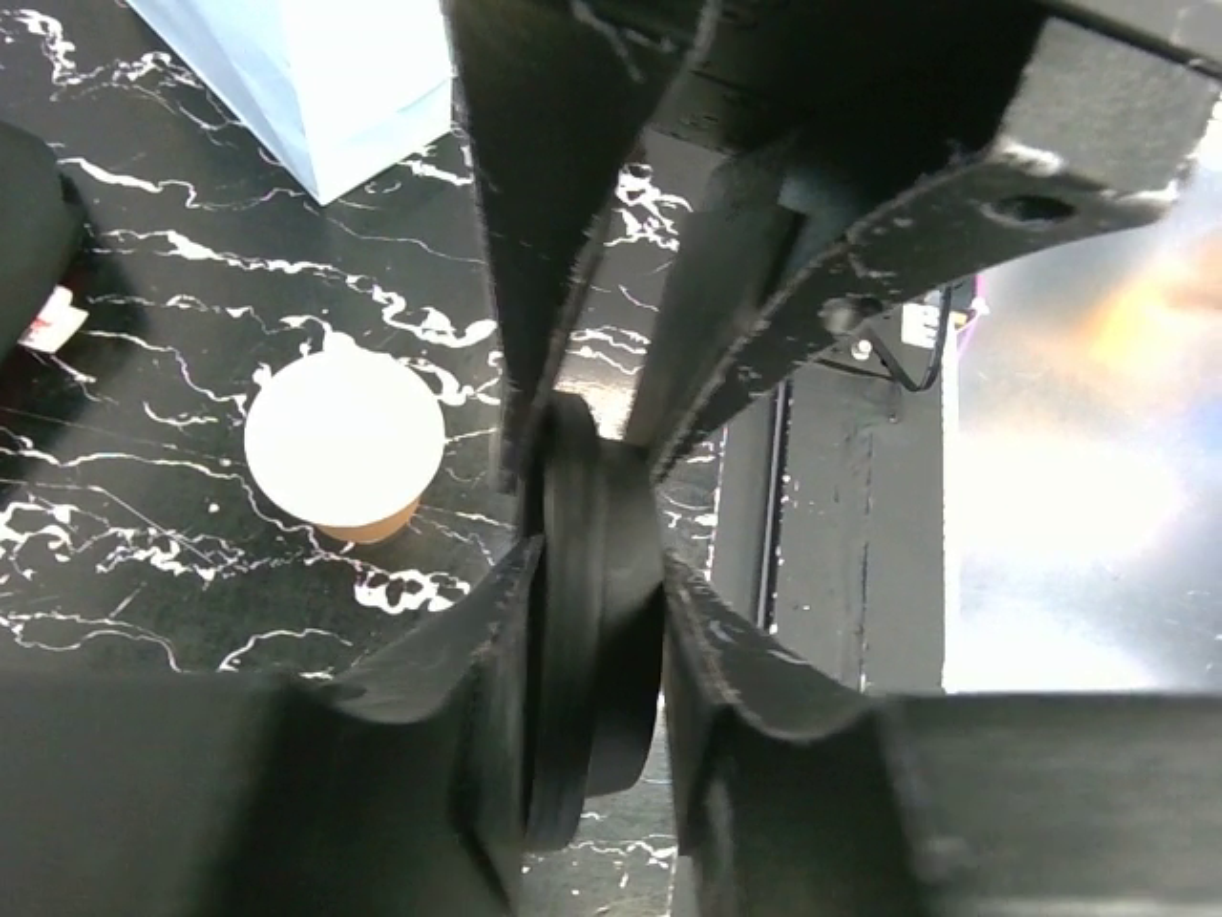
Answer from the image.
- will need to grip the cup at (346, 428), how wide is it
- 8.8 cm wide.
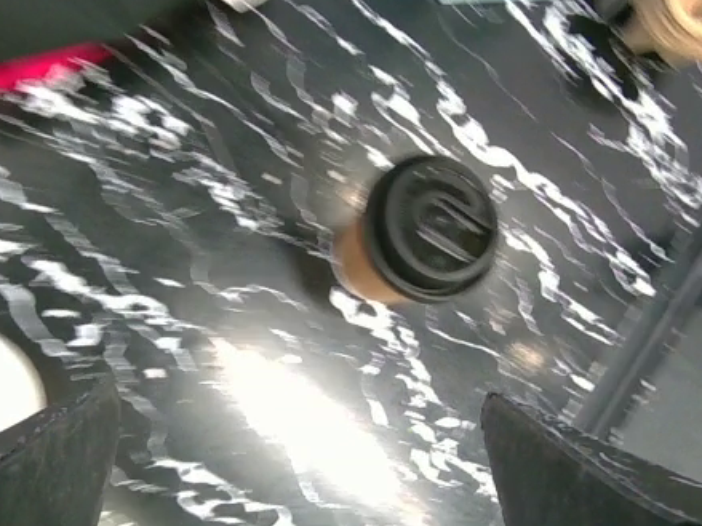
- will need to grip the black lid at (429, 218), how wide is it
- 7.6 cm wide.
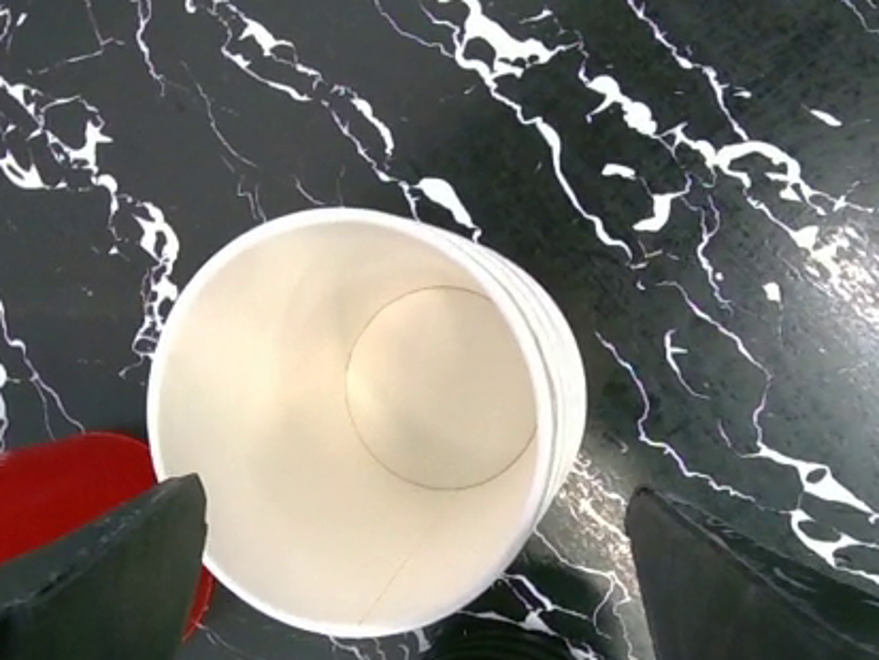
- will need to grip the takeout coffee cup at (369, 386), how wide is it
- 8.8 cm wide.
